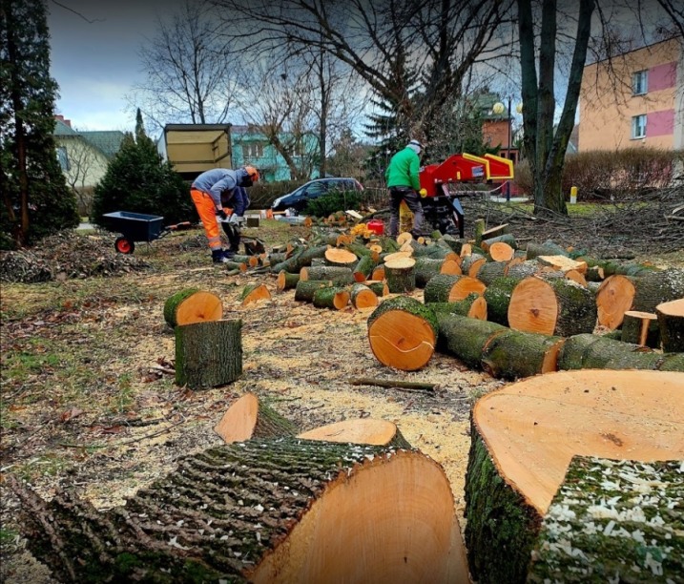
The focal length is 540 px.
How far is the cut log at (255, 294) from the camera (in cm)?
644.5
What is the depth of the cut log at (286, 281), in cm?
694.5
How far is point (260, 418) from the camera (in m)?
2.498
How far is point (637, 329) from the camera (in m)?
3.074
